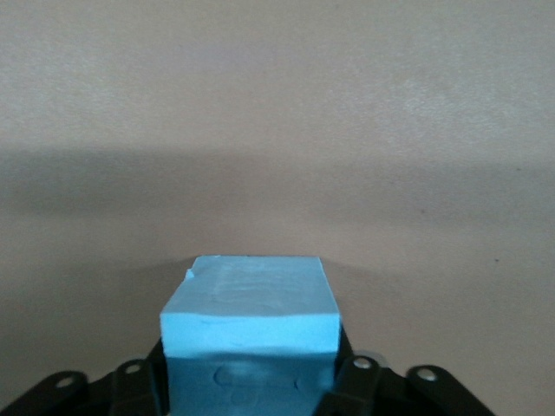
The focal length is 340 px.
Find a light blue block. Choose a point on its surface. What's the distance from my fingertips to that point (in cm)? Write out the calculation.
Where the fingertips would meet: pixel (257, 331), depth ≈ 16.4 cm
Light blue block: pixel (251, 324), depth ≈ 11.4 cm
Forward = object depth − fingertip depth = 11.4 − 16.4 = -5.0 cm
Right of the fingertips ≈ 0.1 cm
Down from the fingertips ≈ -2.1 cm
Total distance = √(forward² + right² + down²) = √((-5.0)² + 0.1² + (-2.1)²) = 5.4 cm
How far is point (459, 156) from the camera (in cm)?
16.2
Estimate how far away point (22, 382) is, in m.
0.18
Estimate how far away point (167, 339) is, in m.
0.11
